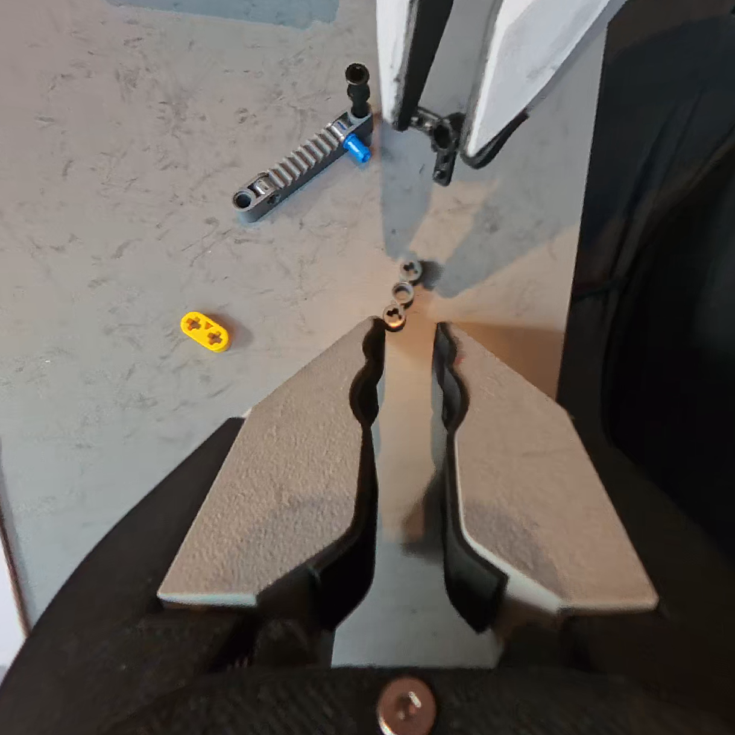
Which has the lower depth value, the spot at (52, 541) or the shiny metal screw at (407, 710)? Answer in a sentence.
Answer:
Between the spot at (52, 541) and the shiny metal screw at (407, 710), the one closer to the camera is the shiny metal screw at (407, 710).
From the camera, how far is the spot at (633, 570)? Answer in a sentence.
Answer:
The spot at (633, 570) has a depth from the camera of 64 millimeters.
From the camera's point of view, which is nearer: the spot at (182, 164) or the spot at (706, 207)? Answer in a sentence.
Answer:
Of the spot at (182, 164) and the spot at (706, 207), the camera is closer to the spot at (182, 164).
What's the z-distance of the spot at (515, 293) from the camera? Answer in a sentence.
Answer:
The distance between the camera and the spot at (515, 293) comes out to 155 millimeters.
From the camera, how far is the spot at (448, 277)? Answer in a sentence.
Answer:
The distance between the lens and the spot at (448, 277) is 157 millimeters.
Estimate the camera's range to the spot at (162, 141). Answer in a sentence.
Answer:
By my estimate, the spot at (162, 141) is 171 millimeters from the camera.
